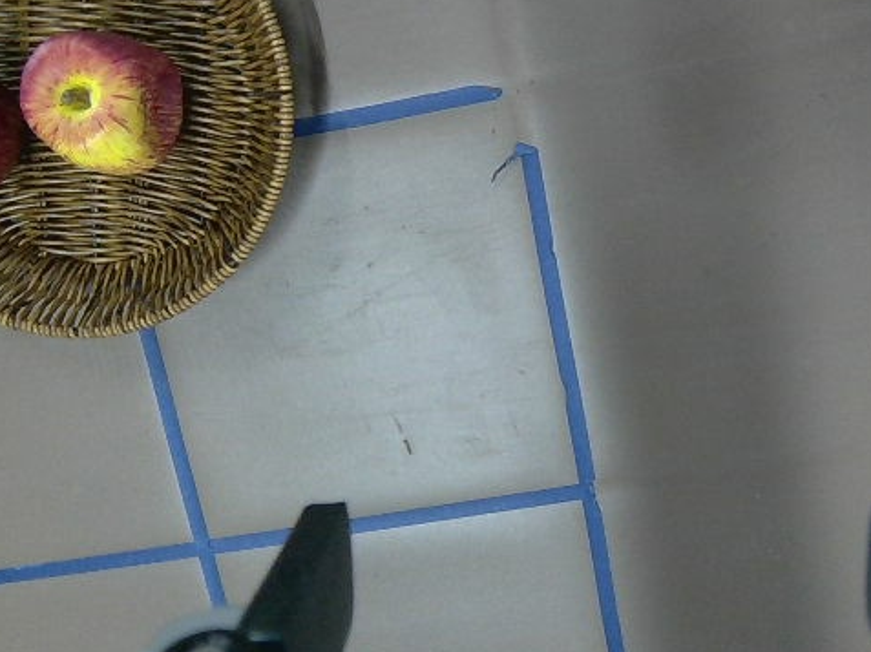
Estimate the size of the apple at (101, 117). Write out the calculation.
Physical size ≈ 6.6 cm
Opposite edges: (101, 31), (101, 170)
Apparent size = 170 - 31 = 139 px
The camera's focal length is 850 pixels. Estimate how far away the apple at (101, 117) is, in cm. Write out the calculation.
Depth = focal length · physical size / apparent size = 850 · 6.6 / 139 = 40.4 cm
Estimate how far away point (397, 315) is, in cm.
48.5
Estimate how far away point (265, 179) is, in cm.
44.5
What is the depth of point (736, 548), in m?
0.504
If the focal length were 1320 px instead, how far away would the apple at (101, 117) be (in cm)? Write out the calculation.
Depth = focal length · physical size / apparent size = 1320 · 6.6 / 139 = 62.7 cm
